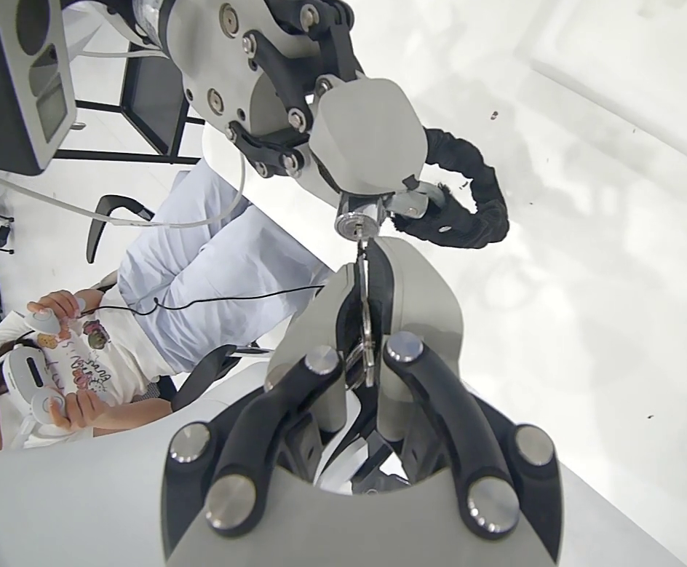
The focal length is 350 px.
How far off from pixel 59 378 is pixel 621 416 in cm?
102.4

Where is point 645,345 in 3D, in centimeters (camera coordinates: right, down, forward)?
(31.1, 6.6, 32.3)

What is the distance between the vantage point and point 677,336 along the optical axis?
304 millimetres

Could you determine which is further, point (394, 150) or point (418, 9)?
point (418, 9)

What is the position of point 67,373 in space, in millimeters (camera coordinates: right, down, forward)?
(-606, 197, 800)

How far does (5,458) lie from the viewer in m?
0.303

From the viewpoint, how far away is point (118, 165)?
6.846 ft

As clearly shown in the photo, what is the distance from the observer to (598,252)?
33.1 centimetres

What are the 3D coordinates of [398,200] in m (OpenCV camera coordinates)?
(0.022, -0.034, 0.141)

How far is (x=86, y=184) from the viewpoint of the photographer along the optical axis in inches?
93.48

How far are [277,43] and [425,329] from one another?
4.79 inches

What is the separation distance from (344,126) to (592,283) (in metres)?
0.347

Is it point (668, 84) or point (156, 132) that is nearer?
point (668, 84)

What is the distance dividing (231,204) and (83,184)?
2.227 m

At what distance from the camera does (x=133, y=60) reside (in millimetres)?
1113

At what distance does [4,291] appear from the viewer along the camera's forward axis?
400.0 centimetres

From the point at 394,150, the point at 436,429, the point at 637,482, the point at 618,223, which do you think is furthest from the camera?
the point at 637,482

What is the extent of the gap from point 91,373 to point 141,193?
4.849ft

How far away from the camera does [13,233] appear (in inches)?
134.71

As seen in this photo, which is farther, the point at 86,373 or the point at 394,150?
the point at 86,373

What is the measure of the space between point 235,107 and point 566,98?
0.333 m

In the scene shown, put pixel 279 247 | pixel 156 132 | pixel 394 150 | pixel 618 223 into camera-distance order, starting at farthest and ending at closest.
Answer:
pixel 156 132 → pixel 279 247 → pixel 618 223 → pixel 394 150

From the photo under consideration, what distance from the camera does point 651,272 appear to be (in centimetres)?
30.7
